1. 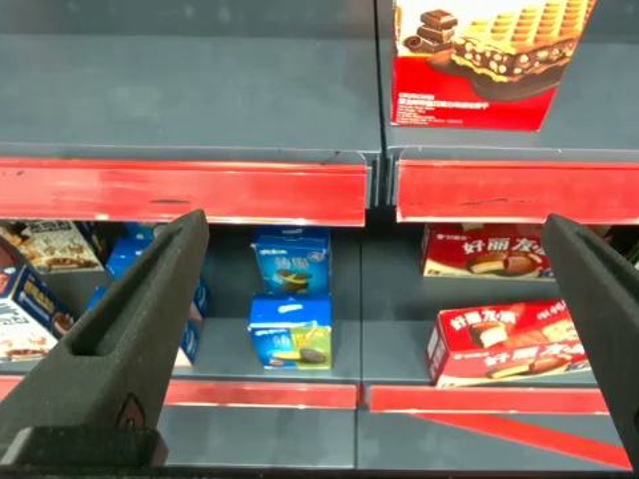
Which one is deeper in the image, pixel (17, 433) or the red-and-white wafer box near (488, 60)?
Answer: The red-and-white wafer box near (488, 60).
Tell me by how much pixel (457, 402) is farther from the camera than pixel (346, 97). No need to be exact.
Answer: Pixel (457, 402) sits 28 cm further back.
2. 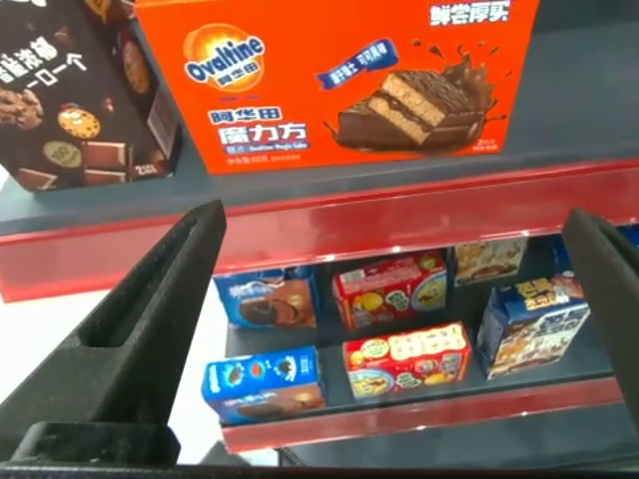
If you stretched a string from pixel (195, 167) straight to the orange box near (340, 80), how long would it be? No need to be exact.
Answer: It's about 11 cm.
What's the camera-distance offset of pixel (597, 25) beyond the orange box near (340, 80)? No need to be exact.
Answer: 11 cm farther.
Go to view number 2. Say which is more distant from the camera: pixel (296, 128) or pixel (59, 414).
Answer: Pixel (296, 128) is deeper.
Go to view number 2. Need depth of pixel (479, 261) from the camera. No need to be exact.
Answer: Looks like 64 cm.
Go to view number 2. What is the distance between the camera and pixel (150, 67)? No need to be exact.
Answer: It's roughly 27 cm from the lens.
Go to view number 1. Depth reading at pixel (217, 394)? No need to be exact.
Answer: It's 61 cm away.
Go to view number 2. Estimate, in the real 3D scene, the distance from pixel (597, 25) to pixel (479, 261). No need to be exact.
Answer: Around 37 cm.
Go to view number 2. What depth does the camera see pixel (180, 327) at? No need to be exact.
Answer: Estimated at 10 cm.
